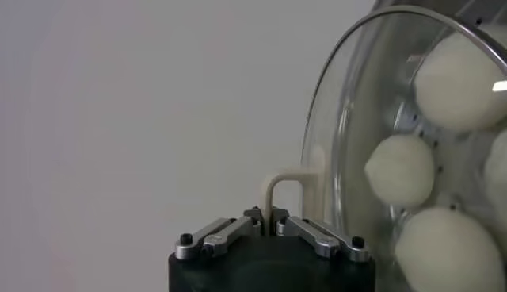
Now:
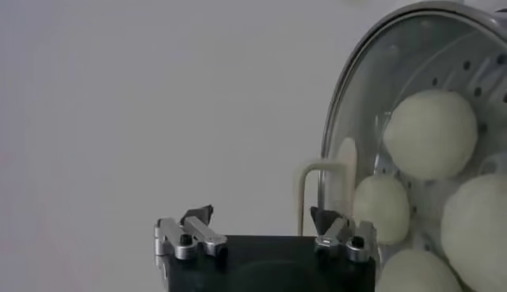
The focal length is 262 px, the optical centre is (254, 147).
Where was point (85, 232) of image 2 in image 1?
[87, 201]
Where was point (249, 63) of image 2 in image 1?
[266, 29]
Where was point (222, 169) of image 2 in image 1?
[231, 142]
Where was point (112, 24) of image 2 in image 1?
out of view
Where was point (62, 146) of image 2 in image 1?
[63, 110]
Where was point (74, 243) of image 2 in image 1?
[75, 213]
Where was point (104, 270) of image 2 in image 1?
[105, 242]
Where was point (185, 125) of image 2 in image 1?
[194, 94]
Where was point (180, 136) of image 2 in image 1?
[188, 105]
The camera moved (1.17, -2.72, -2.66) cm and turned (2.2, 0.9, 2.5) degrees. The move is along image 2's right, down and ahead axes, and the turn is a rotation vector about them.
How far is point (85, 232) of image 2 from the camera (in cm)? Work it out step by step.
In image 1: (87, 201)
Lens distortion: small
Corrected for the turn = (87, 201) rotated by (-2.2, -0.9, -2.5) degrees = (82, 220)
Parallax in y = 220 - 232 = -12 px
Pixels from centre = 220 - 147 = 73 px
Depth = (focal length × move down - pixels from centre × move ahead) / parallax = (262 × (-2.72) - 73 × (-2.66)) / (-12) = (-712.64 - (-194.18)) / (-12) = -518.46 / (-12) = 43.2 cm
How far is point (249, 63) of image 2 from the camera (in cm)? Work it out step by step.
In image 1: (266, 29)
Lens distortion: small
Corrected for the turn = (266, 29) rotated by (-2.2, -0.9, -2.5) degrees = (257, 41)
Parallax in y = 41 - 63 = -22 px
Pixels from centre = 41 - 147 = -106 px
Depth = (focal length × move down - pixels from centre × move ahead) / parallax = (262 × (-2.72) - (-106) × (-2.66)) / (-22) = (-712.64 - 281.96) / (-22) = -994.6 / (-22) = 45.2 cm
